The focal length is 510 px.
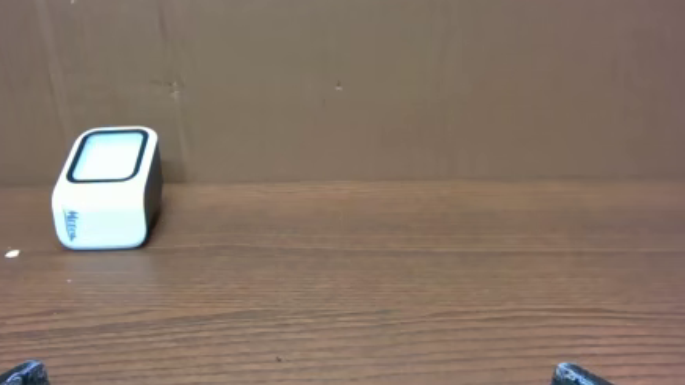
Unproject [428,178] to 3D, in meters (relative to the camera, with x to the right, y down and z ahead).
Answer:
(0.104, -0.017, 0.646)

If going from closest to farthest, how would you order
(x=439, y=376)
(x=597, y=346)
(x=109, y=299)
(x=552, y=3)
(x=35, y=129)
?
(x=439, y=376), (x=597, y=346), (x=109, y=299), (x=552, y=3), (x=35, y=129)

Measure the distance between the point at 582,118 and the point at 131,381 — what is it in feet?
1.82

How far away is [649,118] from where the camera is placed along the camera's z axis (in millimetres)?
626

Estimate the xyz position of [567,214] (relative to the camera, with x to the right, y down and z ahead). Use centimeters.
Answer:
(23.7, 2.4, 56.1)

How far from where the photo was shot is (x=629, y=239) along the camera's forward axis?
51.3cm

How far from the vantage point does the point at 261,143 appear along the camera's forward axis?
0.62 meters

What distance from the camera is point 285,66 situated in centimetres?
58.7

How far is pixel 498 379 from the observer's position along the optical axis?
343 millimetres

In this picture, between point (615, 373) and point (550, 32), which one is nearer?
point (615, 373)

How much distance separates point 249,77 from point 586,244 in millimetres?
396

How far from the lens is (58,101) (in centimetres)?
59.4

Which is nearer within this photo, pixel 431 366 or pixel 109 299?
pixel 431 366

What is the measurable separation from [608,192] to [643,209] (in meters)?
0.05

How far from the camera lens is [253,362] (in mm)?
352

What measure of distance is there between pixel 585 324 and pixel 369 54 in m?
0.35

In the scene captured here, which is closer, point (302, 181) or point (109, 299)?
point (109, 299)

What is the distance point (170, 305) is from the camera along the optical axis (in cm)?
40.8

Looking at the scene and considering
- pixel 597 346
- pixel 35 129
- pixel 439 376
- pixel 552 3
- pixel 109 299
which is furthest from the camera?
pixel 35 129

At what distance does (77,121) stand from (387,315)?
455 millimetres

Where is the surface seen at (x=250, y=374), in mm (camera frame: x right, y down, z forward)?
(-63, 125, 341)

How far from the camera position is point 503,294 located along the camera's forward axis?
0.43 m

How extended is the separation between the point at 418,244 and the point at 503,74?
235 mm
